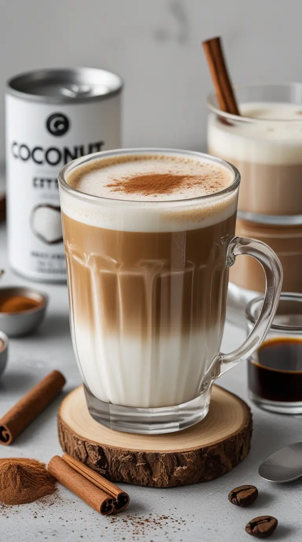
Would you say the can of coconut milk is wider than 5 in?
no

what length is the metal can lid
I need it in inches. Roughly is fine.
3

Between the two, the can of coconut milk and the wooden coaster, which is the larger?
can of coconut milk

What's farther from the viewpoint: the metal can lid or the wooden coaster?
metal can lid

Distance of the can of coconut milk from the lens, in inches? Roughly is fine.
27

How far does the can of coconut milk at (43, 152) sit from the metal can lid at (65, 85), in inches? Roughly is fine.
2

